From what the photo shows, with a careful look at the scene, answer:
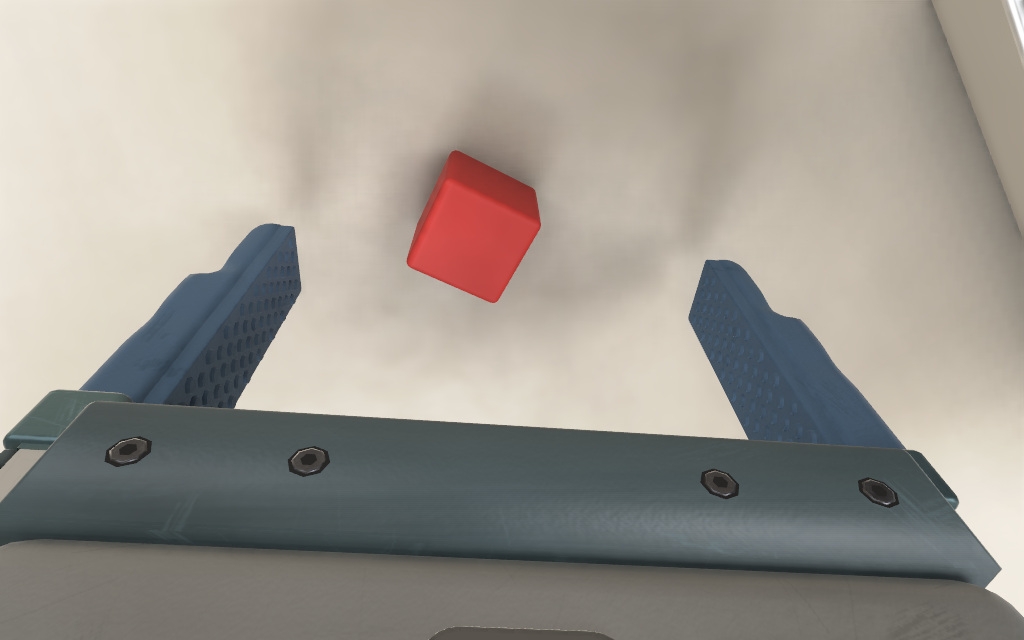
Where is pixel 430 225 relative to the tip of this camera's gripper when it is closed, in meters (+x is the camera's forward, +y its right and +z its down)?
(-0.012, -0.018, -0.012)

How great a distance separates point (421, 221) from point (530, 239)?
0.106 ft

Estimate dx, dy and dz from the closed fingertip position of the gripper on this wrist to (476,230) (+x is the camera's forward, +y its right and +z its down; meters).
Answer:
(-0.011, -0.006, -0.011)

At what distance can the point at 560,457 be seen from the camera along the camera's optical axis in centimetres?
7.4

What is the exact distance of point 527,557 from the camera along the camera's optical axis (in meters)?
0.063

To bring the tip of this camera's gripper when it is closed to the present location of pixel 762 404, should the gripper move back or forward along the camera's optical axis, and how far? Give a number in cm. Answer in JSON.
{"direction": "back", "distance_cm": 3.9}

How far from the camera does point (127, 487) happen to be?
64 mm

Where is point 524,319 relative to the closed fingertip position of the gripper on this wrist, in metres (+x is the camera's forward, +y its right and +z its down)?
(0.037, 0.007, 0.013)

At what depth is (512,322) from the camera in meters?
0.201

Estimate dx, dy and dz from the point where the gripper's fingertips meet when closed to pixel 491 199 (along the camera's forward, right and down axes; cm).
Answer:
(-1.4, -0.2, -1.8)

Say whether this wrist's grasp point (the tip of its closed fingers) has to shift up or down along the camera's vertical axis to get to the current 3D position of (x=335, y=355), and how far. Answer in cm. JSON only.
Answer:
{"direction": "down", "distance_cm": 2.5}

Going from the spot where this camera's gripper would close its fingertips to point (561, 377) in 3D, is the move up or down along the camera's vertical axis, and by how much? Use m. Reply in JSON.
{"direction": "down", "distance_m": 0.034}

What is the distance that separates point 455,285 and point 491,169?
0.118ft

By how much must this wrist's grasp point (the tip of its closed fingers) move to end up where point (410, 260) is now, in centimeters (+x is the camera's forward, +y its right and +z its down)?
(-0.7, -2.4, -0.3)

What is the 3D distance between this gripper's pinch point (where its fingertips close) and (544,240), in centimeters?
2.8

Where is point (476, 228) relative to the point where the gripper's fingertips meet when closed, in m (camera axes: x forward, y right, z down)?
(-0.011, -0.006, -0.011)

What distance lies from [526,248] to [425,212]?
31 mm

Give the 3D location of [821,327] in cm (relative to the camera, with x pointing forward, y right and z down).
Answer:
(20.4, 10.8, 0.3)

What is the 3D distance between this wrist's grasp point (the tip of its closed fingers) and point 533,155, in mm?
37

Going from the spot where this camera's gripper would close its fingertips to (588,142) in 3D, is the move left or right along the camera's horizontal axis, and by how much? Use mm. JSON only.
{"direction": "right", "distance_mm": 25}
